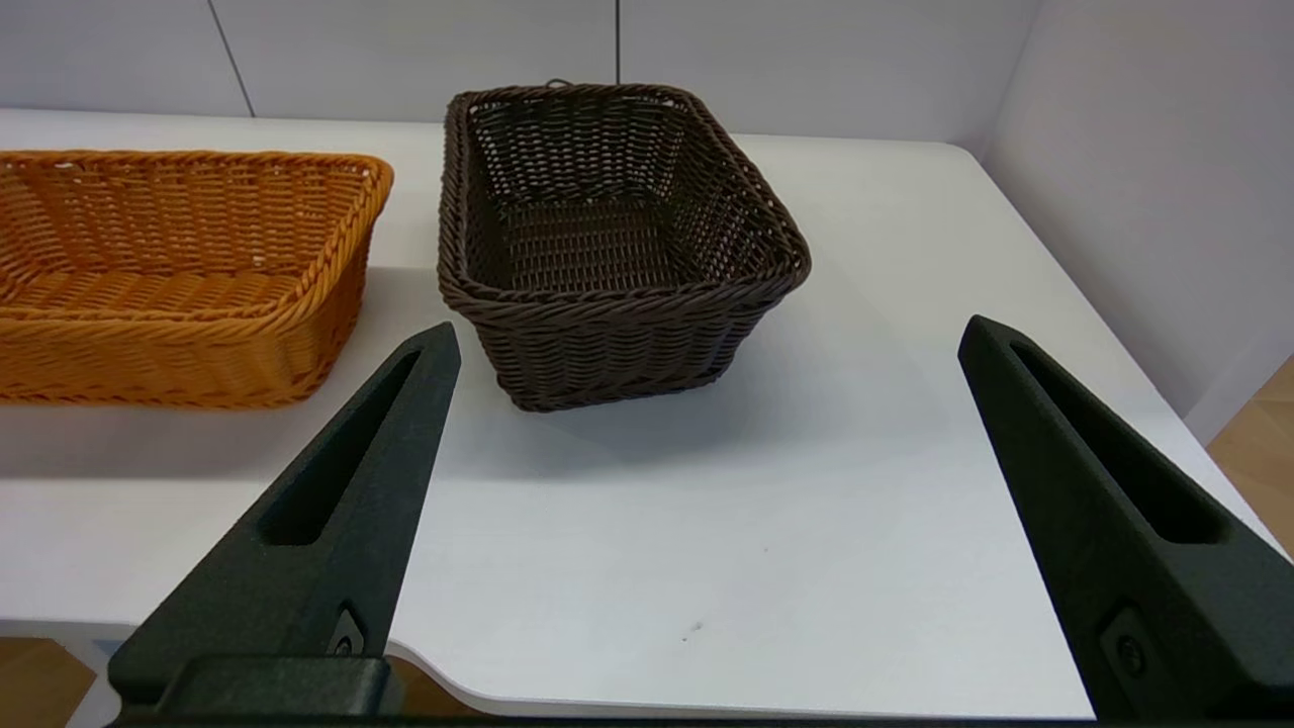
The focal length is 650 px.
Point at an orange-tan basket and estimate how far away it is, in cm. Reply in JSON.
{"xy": [171, 267], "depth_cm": 47.4}
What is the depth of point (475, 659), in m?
0.271
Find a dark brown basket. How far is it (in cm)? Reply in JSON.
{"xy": [617, 237], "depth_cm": 53.7}
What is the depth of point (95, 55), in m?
0.677
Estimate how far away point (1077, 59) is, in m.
0.560
